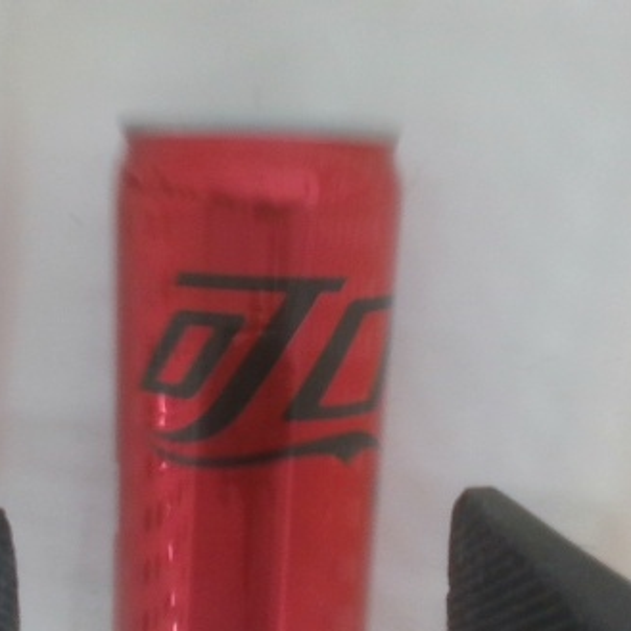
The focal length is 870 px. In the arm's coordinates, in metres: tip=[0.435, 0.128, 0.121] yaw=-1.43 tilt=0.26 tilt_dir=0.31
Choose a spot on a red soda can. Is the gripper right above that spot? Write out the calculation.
Red soda can: pixel (256, 401)
Where the gripper would land: (243, 481)
Error right in the image ≈ 0.003 m
Error up in the image ≈ 0.016 m
Image right, in the arm's axes = (cos(yaw), sin(yaw)) = (cos(-1.43), sin(-1.43)) = (0.140, -0.990)
Image up, in the arm's axes = (-sin(yaw), cos(yaw)) = (0.990, 0.140)
Move = error right × image right + error up × image up = 0.003 × (0.140, -0.990) + 0.016 × (0.990, 0.140) = (0.016, -0.001) m
Goal = tip + move = (0.435, 0.128) + (0.016, -0.001) = (0.451, 0.127) m
Length of the move = √(0.016² + (-0.001)²) = 0.016 m
Lined up (within 0.02 m)? 0.016 < 0.02, so yes
